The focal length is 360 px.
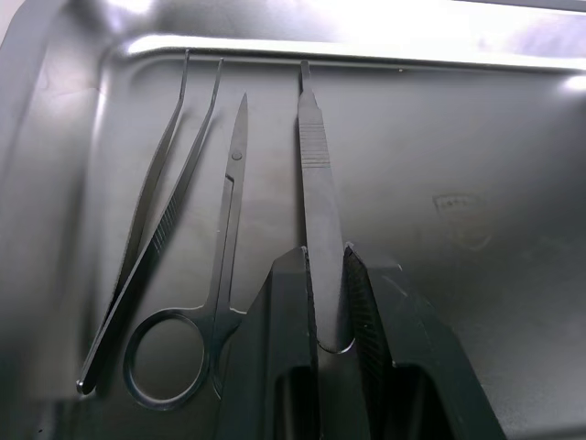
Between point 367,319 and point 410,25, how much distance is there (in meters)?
0.135

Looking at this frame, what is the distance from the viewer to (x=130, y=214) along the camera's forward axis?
4.35 inches

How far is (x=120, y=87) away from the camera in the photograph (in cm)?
13.3

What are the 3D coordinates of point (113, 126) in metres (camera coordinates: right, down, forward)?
(-0.063, -0.032, 0.125)

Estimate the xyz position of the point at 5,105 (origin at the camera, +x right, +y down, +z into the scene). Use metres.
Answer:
(-0.083, -0.033, 0.102)

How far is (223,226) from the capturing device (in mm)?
114

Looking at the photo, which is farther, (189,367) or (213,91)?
(213,91)

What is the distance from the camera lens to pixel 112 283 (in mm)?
100

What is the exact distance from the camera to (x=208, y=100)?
0.448 ft

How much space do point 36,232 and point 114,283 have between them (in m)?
0.026

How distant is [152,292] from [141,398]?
0.089ft

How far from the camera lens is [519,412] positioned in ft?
0.311

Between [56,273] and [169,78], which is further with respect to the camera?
[169,78]

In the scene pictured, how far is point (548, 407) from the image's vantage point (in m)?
0.096

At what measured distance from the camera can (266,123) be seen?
135 millimetres

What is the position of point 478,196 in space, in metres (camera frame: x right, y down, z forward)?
(0.068, -0.008, 0.131)

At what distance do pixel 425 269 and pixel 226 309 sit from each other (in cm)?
6.3

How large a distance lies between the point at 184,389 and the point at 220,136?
0.272ft

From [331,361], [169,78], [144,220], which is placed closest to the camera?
[331,361]

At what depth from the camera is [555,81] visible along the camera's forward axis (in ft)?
0.594

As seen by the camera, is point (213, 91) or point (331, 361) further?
point (213, 91)

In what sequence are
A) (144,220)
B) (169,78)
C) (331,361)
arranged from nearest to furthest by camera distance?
(331,361), (144,220), (169,78)

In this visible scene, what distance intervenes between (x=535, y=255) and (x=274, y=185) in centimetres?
9.3
